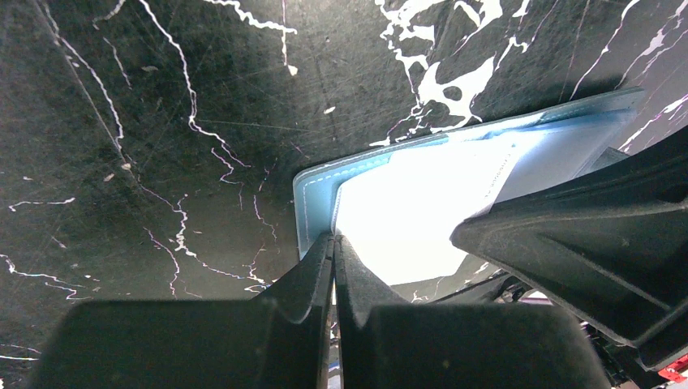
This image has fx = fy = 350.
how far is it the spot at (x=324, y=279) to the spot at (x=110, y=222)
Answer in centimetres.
6.3 centimetres.
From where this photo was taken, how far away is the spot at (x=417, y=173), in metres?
0.133 metres.
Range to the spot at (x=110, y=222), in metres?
0.099 metres.
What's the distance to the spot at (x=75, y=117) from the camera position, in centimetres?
7.3 centimetres.
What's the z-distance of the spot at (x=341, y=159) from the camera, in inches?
4.6 inches.
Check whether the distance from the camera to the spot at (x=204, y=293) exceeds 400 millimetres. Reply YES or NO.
NO.
